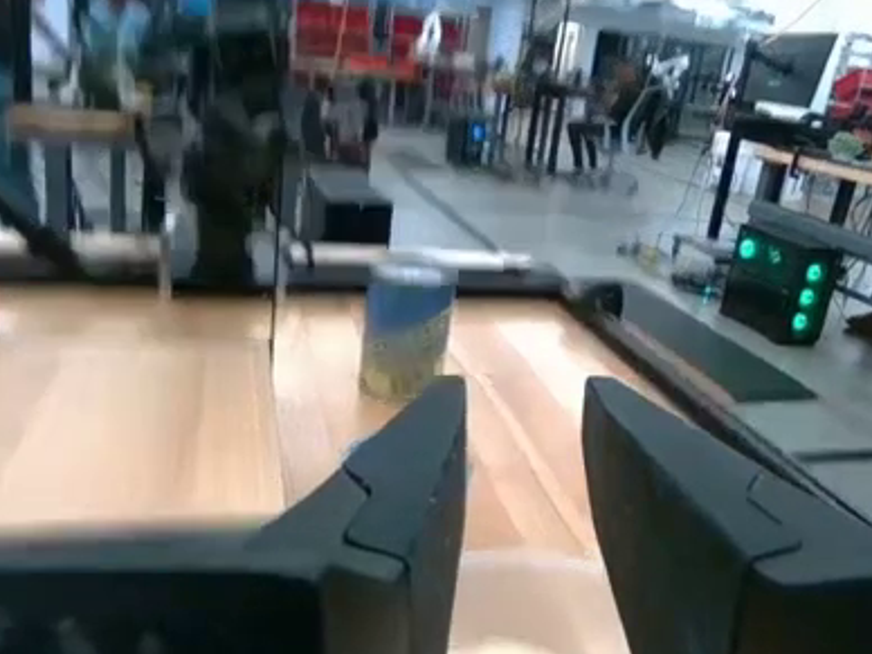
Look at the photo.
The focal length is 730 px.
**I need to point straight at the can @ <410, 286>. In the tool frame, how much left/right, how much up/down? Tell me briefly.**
Go 44 millimeters left and 126 millimeters down.

